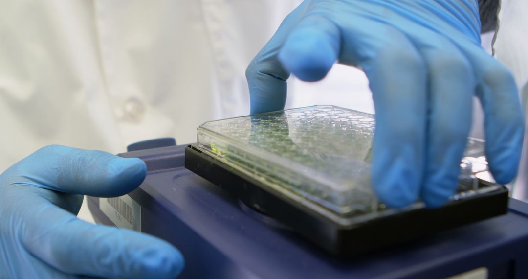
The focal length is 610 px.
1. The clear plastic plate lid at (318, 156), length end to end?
From one end to the other, the clear plastic plate lid at (318, 156) is roughly 141 mm.
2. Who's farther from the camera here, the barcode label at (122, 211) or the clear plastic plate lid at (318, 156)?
Comparing the barcode label at (122, 211) with the clear plastic plate lid at (318, 156), the object at greater depth is the barcode label.
